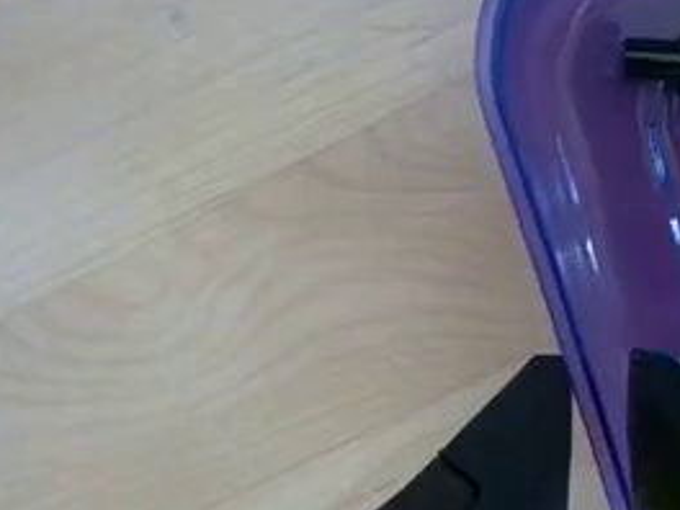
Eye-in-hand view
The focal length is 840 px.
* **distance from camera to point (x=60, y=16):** 14.7cm.
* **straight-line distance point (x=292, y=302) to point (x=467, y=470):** 8.0cm.
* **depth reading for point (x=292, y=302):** 14.8cm.
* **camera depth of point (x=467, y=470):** 7.1cm.
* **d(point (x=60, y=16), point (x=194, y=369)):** 6.3cm.
